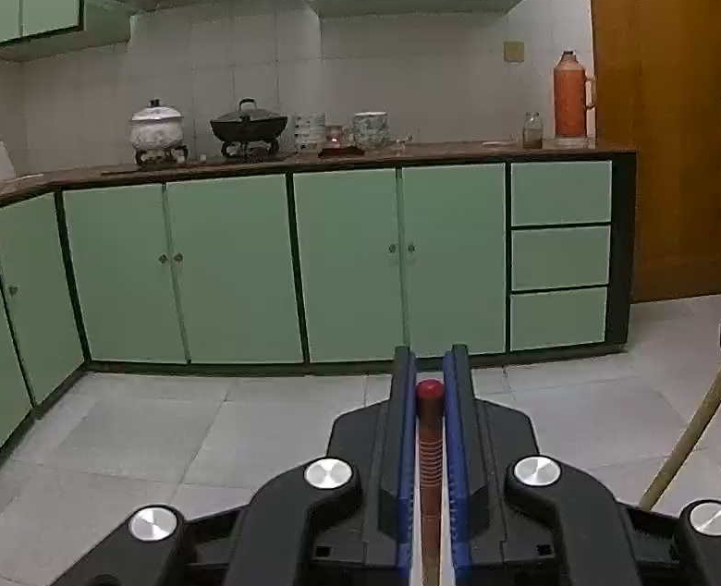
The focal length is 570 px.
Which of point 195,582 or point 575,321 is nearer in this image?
point 195,582

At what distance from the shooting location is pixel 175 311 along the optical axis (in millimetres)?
2056

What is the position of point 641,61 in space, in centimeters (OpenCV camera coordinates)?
(124.3, -100.9, 213.9)

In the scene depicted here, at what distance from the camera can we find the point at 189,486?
4.815 ft

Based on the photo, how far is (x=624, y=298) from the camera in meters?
1.925

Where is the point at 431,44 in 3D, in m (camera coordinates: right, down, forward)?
(0.281, -1.025, 2.180)

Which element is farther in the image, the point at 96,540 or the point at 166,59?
the point at 166,59

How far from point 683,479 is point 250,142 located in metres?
1.847

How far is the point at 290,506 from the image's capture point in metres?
0.077

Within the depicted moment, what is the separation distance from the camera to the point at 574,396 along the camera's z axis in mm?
1773

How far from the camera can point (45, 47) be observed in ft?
6.703

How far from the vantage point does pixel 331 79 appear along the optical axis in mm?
2244

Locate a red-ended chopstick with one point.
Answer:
(429, 475)

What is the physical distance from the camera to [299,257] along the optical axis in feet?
6.404

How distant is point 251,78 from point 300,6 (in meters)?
0.368

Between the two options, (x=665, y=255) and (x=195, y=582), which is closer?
(x=195, y=582)

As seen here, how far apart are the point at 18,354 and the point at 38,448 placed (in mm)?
321

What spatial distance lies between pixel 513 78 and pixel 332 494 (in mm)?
2405
